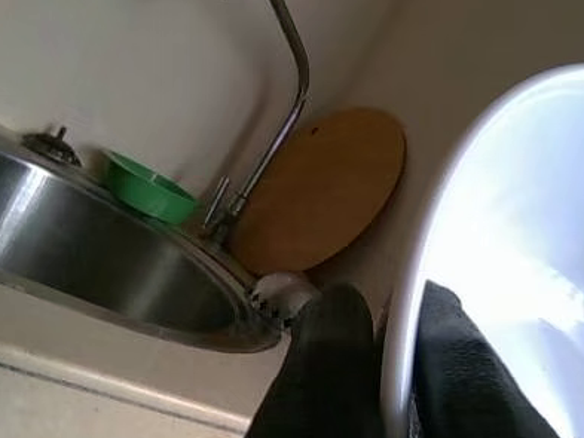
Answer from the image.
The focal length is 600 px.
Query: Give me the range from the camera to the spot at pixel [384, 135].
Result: The spot at pixel [384, 135] sits 804 mm from the camera.
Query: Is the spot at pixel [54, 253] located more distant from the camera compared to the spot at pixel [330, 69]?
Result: No.
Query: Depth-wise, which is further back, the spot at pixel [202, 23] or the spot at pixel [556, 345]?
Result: As for the spot at pixel [202, 23] and the spot at pixel [556, 345], the farther away is the spot at pixel [202, 23].
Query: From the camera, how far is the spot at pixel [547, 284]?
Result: Relative to the camera, the spot at pixel [547, 284] sits at a depth of 139 mm.
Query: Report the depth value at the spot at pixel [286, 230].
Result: From where the picture was taken, the spot at pixel [286, 230] is about 811 mm away.
